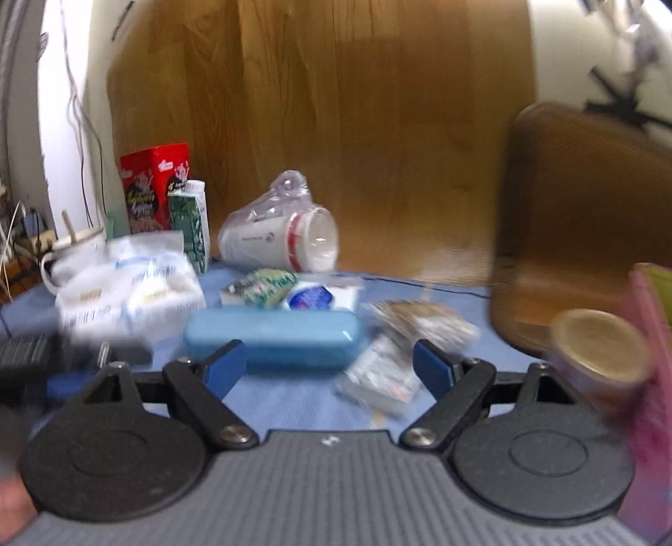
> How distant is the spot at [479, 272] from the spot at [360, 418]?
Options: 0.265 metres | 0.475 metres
0.265 metres
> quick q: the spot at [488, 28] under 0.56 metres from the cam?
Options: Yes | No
Yes
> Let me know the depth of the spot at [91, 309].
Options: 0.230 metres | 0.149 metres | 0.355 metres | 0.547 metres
0.230 metres
